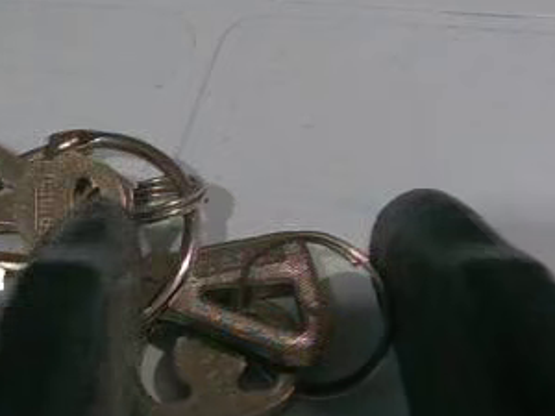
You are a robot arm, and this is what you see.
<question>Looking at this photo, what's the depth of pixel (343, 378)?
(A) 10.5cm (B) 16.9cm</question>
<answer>A</answer>
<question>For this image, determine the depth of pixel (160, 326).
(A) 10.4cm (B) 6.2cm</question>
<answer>A</answer>
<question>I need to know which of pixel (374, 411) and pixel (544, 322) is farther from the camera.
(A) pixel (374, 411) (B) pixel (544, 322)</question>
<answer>A</answer>
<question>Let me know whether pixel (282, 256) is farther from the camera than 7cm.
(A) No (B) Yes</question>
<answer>B</answer>
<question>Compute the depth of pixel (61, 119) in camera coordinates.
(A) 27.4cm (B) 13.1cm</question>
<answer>B</answer>
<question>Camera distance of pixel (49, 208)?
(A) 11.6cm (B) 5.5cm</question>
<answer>A</answer>
